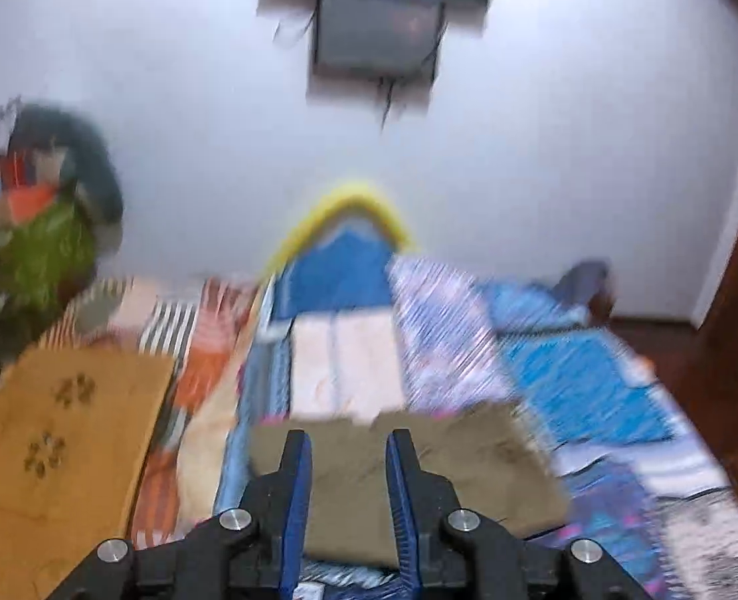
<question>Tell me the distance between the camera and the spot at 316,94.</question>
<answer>Around 1239 millimeters.</answer>
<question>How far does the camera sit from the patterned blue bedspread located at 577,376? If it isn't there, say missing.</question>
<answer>Around 594 millimeters.</answer>
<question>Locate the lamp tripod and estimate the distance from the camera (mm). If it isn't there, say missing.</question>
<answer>missing</answer>
